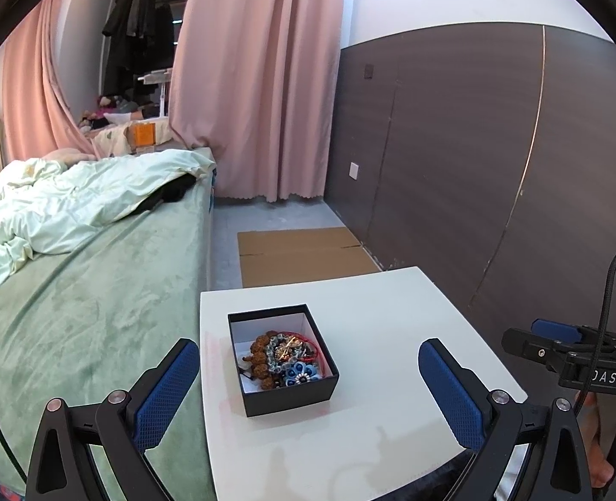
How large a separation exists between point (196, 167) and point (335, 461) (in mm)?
924

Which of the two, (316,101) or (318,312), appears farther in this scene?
(316,101)

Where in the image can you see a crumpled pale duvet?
[71,206]

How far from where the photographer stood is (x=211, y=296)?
0.42 m

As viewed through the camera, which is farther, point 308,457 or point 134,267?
point 134,267

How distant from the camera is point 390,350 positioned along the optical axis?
0.36 meters

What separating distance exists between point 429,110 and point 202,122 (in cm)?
125.3

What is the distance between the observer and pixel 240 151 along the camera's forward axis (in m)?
1.58

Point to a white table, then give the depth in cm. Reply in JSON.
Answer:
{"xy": [374, 309], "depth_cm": 43.2}

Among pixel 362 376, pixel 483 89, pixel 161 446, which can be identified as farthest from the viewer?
pixel 483 89

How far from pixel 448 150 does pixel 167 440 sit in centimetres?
107.8

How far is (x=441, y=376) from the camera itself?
8.2 cm

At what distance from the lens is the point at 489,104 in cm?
59.4

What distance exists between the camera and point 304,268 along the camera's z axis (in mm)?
1279

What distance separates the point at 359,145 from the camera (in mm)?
1430

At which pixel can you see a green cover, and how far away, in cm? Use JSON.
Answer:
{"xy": [83, 291], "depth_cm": 36.9}

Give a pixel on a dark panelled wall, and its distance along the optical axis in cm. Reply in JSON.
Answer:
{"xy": [476, 159], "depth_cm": 69.9}

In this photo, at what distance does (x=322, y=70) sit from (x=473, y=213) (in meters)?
1.32

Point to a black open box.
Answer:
(283, 360)

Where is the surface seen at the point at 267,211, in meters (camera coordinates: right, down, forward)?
(-0.276, -0.269, 1.795)

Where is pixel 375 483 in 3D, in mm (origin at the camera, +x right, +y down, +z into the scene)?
(71, 243, 188)

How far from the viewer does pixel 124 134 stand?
1.31 m
